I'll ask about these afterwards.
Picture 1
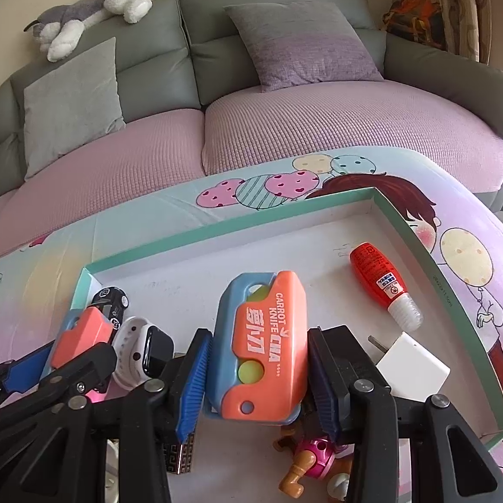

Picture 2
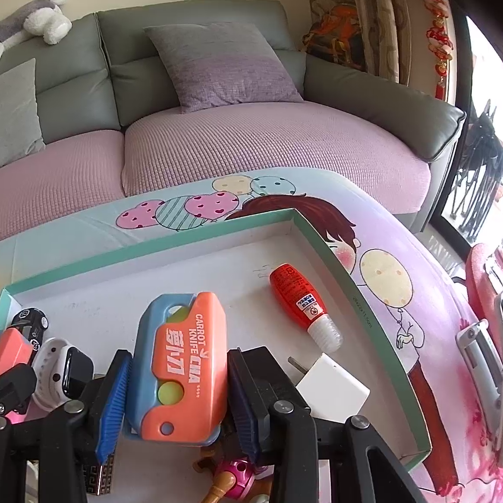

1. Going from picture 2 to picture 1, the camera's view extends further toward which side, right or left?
left
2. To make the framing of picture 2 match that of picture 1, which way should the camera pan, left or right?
left
